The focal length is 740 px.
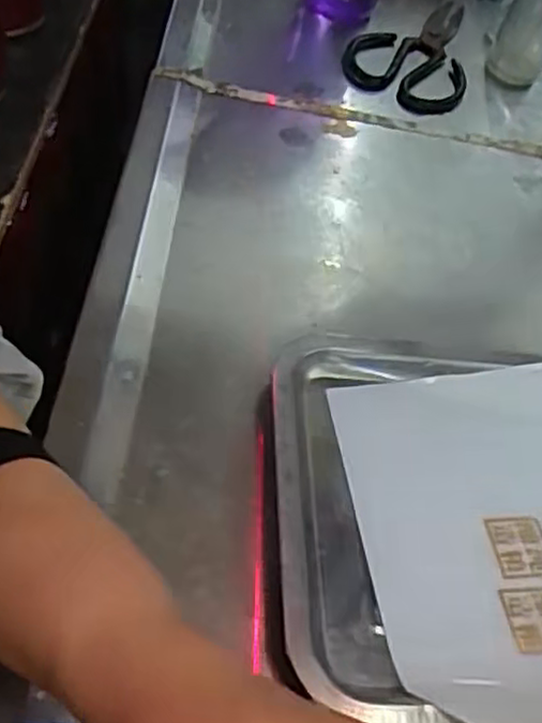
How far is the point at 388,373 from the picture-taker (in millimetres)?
446

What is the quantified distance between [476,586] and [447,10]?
55.5cm

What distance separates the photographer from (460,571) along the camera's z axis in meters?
0.395

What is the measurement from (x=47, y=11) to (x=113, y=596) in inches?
19.85

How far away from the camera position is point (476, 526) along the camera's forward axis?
41.4cm

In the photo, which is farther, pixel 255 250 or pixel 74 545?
pixel 255 250

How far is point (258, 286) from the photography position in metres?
0.481

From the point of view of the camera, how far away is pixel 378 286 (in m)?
0.504

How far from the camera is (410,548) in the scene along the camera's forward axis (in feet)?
1.298

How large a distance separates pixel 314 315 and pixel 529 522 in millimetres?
168

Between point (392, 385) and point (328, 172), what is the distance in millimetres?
193

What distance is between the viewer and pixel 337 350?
0.441 m

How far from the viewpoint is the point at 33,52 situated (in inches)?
21.77

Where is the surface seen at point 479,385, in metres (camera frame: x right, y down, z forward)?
(0.124, 0.013, 0.455)

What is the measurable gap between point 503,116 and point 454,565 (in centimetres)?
42.7

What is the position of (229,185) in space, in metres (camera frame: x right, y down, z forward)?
(-0.030, -0.130, 0.535)

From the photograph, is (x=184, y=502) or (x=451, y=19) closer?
(x=184, y=502)

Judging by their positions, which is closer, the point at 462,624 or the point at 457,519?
the point at 462,624

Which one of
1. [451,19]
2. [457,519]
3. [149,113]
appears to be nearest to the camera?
[457,519]

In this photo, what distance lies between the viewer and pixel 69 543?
254 mm

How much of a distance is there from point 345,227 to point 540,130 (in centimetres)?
23.4

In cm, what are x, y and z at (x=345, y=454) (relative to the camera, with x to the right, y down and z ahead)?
(4.0, 5.0, 41.8)

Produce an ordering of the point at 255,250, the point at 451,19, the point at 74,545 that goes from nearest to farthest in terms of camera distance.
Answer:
the point at 74,545
the point at 255,250
the point at 451,19
